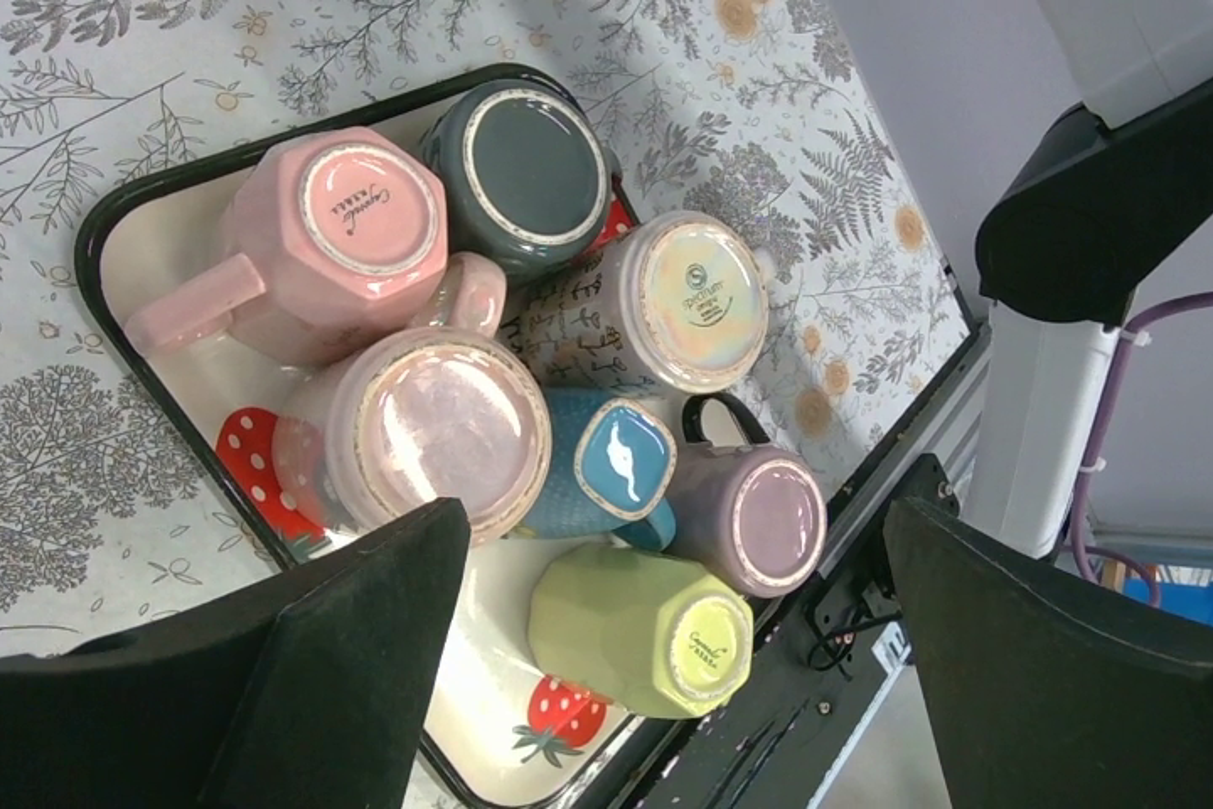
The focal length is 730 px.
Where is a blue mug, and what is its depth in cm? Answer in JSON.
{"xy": [615, 447], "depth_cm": 32.1}
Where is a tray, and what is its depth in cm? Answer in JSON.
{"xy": [218, 386], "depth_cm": 31.8}
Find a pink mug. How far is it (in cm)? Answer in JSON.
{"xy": [327, 273], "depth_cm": 24.9}
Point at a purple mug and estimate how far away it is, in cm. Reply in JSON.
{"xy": [743, 492], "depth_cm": 38.8}
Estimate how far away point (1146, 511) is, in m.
0.786
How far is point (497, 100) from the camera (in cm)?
31.5
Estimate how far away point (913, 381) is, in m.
0.639
